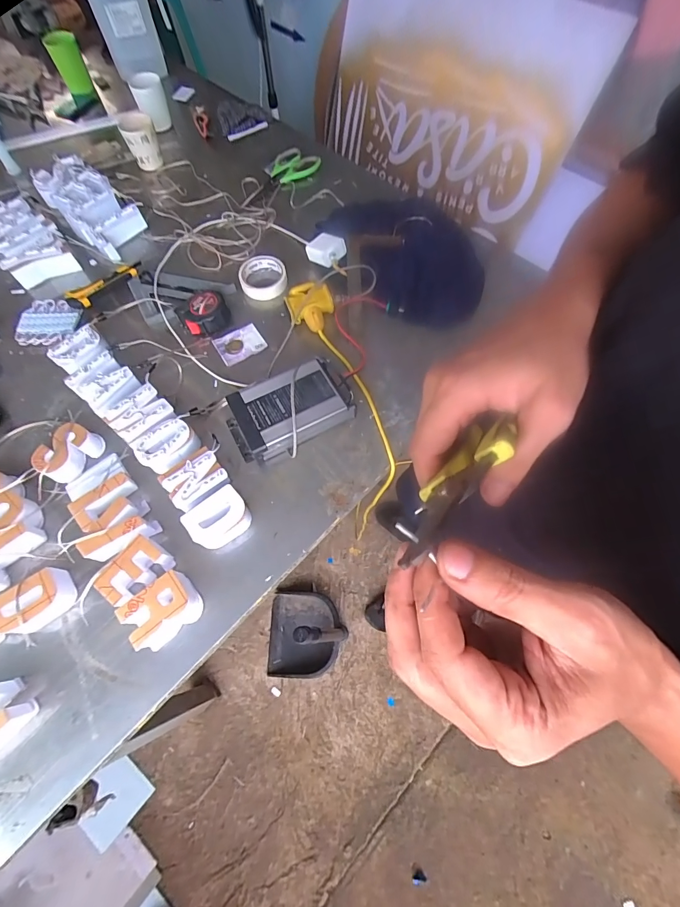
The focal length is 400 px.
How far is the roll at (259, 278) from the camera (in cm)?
77.8
